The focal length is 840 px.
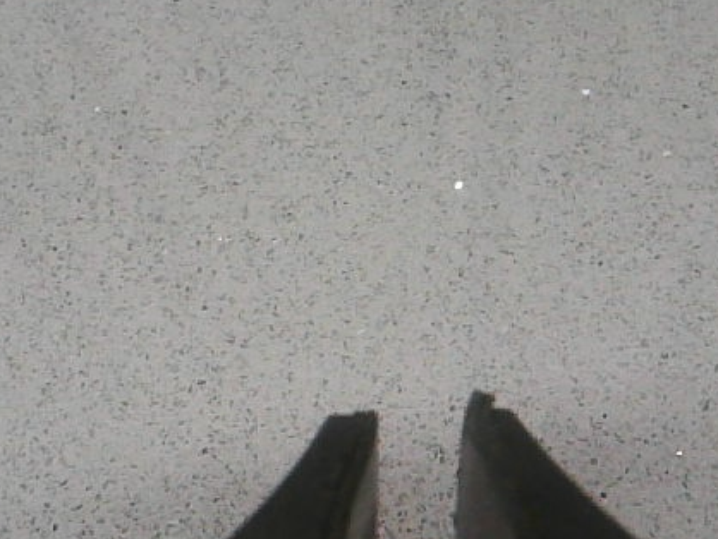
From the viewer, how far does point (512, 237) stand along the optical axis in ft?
1.27

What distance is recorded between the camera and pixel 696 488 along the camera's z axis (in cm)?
32.6

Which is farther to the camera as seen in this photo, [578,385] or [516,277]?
[516,277]

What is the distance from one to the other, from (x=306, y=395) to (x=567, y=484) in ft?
0.89

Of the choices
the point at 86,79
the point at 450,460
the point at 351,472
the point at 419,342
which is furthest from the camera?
the point at 86,79

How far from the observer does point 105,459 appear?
35.6cm

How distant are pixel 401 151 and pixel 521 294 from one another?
9.6 centimetres

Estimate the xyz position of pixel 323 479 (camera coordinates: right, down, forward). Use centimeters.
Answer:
(-0.4, 2.4, 9.7)

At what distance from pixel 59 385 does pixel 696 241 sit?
0.29 m

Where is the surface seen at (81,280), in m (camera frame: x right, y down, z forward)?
(-0.127, 0.005, 0.397)

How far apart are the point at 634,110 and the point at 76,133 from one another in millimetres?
281

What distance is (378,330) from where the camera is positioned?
0.37 meters

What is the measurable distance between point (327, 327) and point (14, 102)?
0.696 feet

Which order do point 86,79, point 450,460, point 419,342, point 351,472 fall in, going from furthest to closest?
point 86,79 → point 419,342 → point 450,460 → point 351,472

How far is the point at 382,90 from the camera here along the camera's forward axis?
1.421ft

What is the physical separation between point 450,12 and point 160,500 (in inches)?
11.27

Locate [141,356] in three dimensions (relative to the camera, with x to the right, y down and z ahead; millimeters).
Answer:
(-95, 38, 376)

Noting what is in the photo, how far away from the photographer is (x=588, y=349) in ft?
1.17

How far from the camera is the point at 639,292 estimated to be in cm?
36.7

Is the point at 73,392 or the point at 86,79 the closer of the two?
the point at 73,392

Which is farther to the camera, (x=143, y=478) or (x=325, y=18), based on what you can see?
(x=325, y=18)

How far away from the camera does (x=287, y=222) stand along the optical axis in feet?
1.32

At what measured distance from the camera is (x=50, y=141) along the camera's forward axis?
436 mm
